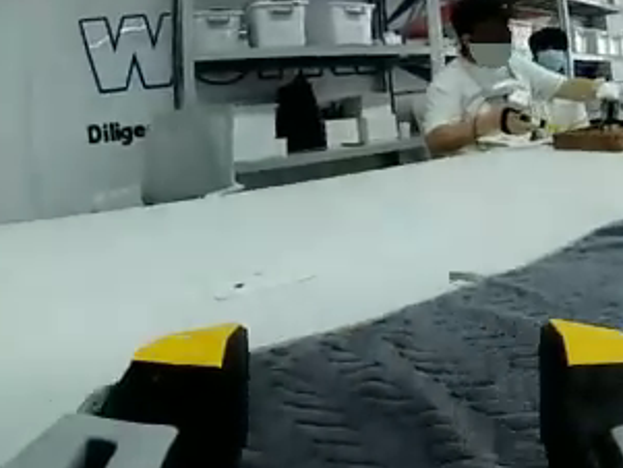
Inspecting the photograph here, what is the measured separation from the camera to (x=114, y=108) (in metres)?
2.707

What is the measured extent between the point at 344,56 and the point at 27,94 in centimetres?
217.0

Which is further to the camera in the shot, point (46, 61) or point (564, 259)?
point (46, 61)

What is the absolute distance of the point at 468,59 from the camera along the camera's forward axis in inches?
65.92

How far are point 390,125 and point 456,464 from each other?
2.962 metres

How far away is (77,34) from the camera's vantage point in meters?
2.457

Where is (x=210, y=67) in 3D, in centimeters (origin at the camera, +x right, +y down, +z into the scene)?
(-67.0, -101.3, 257.8)

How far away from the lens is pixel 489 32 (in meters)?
1.563

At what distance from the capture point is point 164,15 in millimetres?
2665

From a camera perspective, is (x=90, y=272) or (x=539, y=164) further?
(x=539, y=164)

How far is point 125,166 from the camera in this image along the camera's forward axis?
282.2 cm

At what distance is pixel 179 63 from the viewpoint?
8.783 ft

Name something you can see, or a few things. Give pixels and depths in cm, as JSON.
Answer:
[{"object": "dark grey ribbed towel", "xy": [477, 361], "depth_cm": 27.4}, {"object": "white table", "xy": [239, 261], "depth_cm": 57.1}]

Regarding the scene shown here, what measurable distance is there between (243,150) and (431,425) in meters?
2.579

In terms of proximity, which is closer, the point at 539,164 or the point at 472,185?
the point at 472,185

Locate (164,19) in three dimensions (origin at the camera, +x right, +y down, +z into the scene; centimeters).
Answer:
(-108.6, -141.2, 267.7)

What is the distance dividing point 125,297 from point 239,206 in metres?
0.497

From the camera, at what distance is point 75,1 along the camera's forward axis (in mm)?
2383
